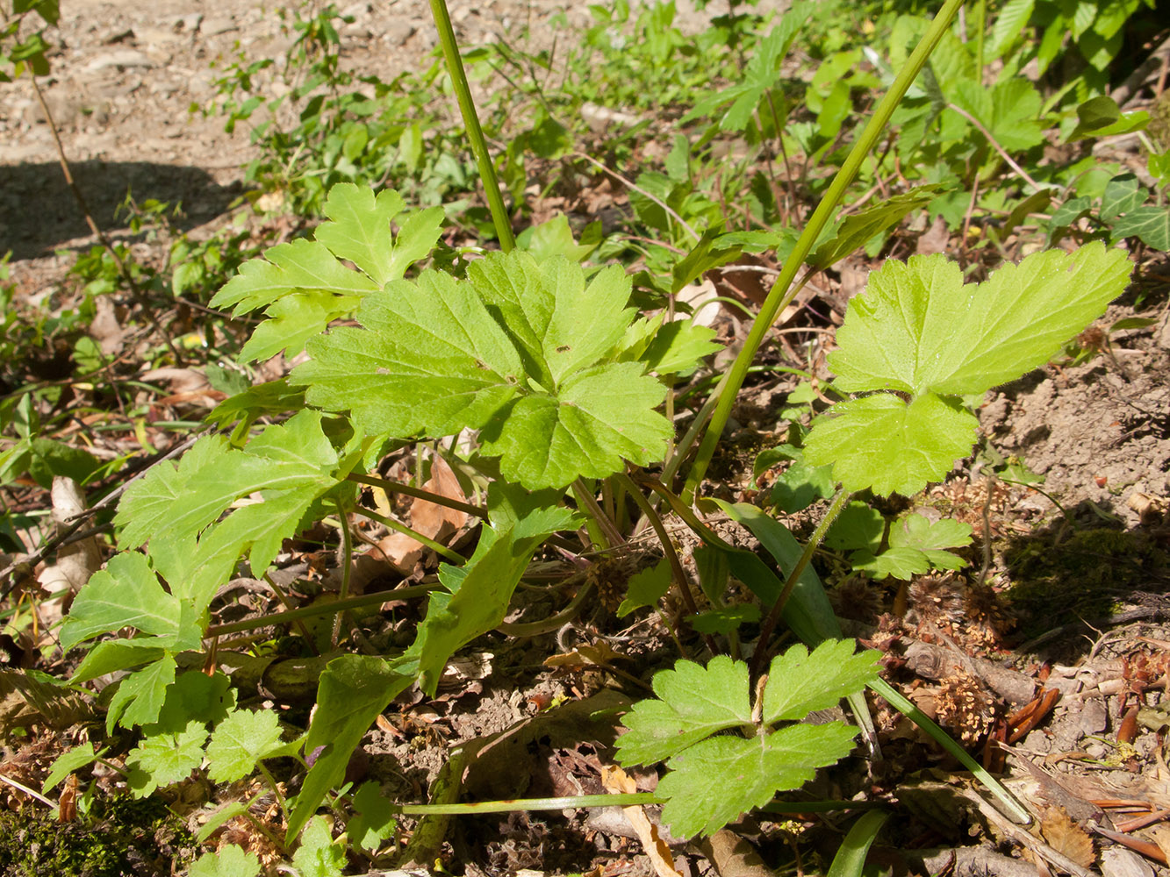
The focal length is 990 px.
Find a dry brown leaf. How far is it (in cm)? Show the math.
Location: (427, 519)
Opposite edges: (394, 568), (454, 473)
Apparent size = √((454 − 394)² + (568 − 473)²) = 112 px
Actual size ≈ 3.9 cm
Depth = focal length × actual size / apparent size = 990 × 3.9 / 112 = 34.5 cm
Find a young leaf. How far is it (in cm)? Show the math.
Location: (972, 321)
Opposite edges: (829, 358), (1128, 276)
Apparent size = √((1128 − 829)² + (358 − 276)²) = 310 px
Actual size ≈ 7.6 cm
Depth = focal length × actual size / apparent size = 990 × 7.6 / 310 = 24.3 cm
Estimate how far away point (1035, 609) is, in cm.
29.1
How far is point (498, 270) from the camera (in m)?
0.26
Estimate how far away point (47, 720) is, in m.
0.31
